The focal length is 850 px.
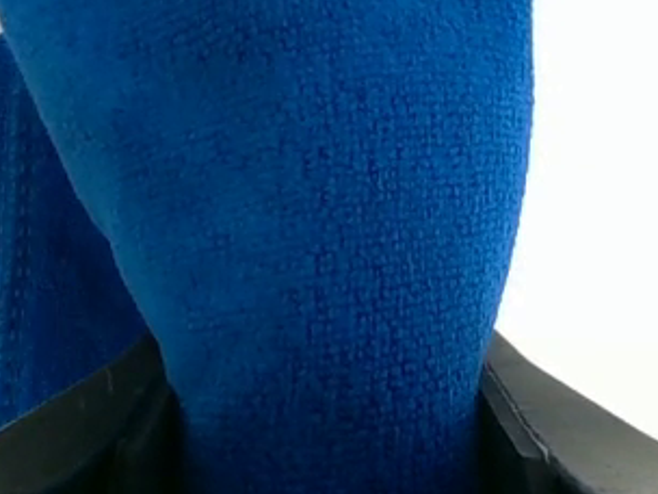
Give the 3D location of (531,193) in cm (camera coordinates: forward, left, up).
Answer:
(16.4, -3.9, 1.0)

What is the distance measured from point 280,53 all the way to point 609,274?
10.3 cm

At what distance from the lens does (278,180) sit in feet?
0.281

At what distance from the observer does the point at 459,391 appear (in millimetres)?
92

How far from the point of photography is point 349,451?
85 millimetres

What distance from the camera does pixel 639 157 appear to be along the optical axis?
164mm

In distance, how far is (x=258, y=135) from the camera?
8.6 centimetres

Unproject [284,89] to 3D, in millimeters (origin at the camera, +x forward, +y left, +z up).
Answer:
(86, 4, 16)

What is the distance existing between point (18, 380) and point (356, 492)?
0.223 ft

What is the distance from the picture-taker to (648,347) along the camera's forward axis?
0.553 feet

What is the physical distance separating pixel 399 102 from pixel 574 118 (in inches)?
3.43

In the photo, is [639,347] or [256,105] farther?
[639,347]

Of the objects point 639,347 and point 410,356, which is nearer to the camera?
point 410,356

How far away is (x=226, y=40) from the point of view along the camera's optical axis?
0.087 m

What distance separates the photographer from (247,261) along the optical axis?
3.39 inches

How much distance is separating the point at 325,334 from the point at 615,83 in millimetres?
104

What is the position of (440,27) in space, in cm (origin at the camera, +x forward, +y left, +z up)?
(9.0, -1.2, 2.3)

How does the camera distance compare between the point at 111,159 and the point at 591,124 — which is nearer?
the point at 111,159

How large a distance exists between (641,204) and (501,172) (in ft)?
0.272

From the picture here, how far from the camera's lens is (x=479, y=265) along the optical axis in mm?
92
